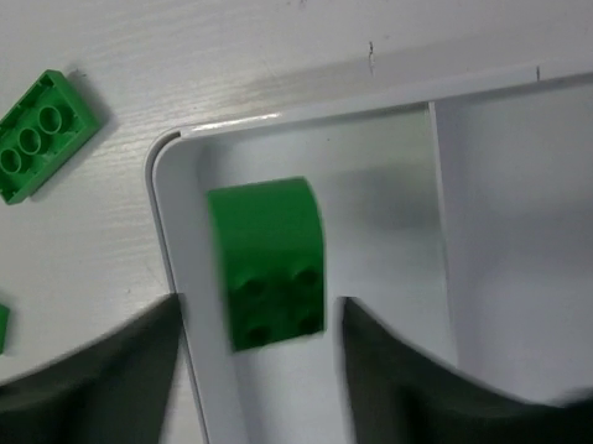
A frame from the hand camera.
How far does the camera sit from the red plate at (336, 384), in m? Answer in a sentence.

The camera can't see the red plate from here.

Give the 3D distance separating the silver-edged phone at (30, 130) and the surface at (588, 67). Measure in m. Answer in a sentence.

I'd need a view that shows the silver-edged phone, and this one doesn't.

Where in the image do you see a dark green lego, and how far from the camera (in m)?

(268, 262), 0.133 meters

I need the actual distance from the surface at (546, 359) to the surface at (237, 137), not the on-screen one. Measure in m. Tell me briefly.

Roughly 0.157 meters in a straight line.

